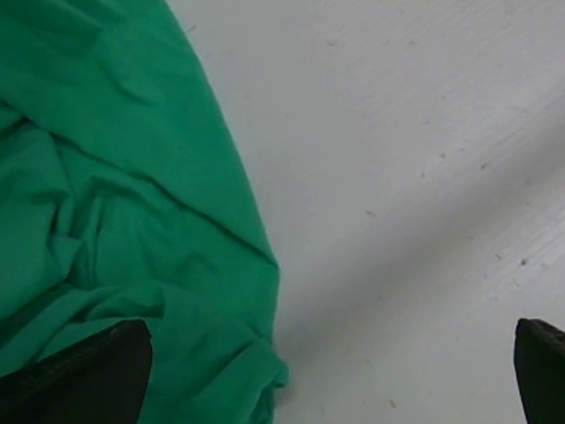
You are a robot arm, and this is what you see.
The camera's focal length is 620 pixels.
I need to know if the green cloth @ (18, 181) is closer than 20 cm to the camera. Return a boolean. false
what depth is pixel (55, 55) at
Use centimeters. approx. 32.9 cm
Between pixel (278, 110) and pixel (554, 192), which is at greater depth? pixel (278, 110)
How far is pixel (333, 275) from where the picture was taken? Use centimeters. approx. 28.3 cm
how far apart the green cloth @ (18, 181) and pixel (278, 110)
Use centimeters. approx. 12.9 cm
Along the viewing direction, how far away is pixel (251, 277)? Use centimeters. approx. 29.0 cm
is pixel (212, 402) nearer to camera compared to pixel (187, 222)
Return a boolean. true
What's the spatial distance between pixel (212, 402) and pixel (55, 55)? Use centimeters. approx. 19.2 cm
